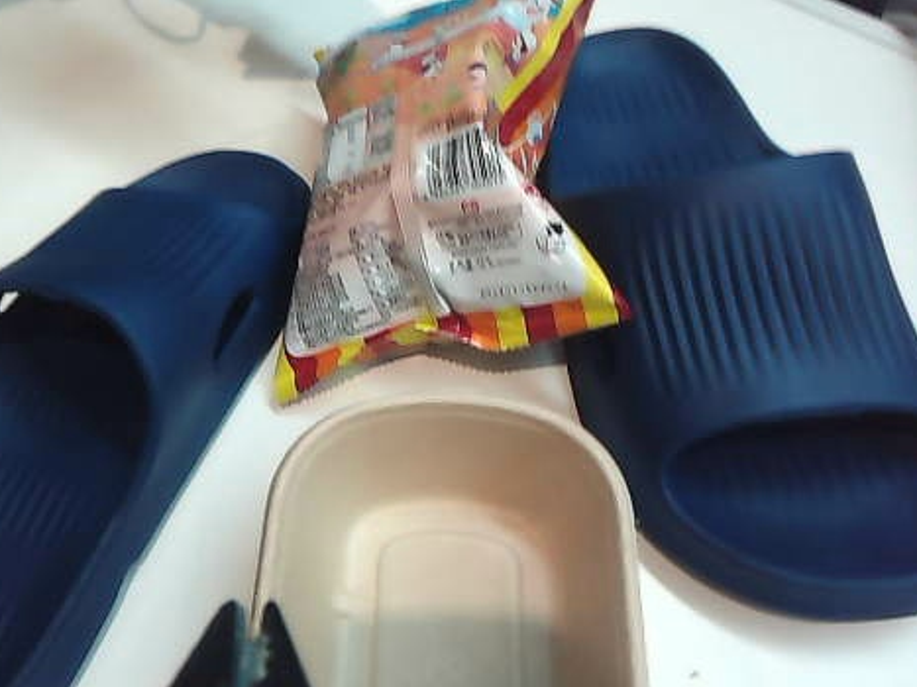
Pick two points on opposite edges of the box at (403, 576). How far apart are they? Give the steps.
Physical size ~ 11.3 cm
Edges: (258, 576), (637, 576)
Size in the image = 637 - 258 = 379 px
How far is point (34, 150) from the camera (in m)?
0.493
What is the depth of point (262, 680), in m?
0.085
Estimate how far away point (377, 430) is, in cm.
31.4
